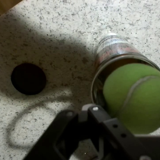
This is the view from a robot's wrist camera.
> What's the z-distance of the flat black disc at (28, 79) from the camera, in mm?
378 mm, roughly.
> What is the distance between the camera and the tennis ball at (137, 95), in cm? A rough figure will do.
The depth is 13 cm.
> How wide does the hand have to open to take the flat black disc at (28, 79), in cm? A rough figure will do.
Just about 8 cm.
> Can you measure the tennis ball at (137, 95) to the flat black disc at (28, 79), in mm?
Roughly 316 mm in a straight line.
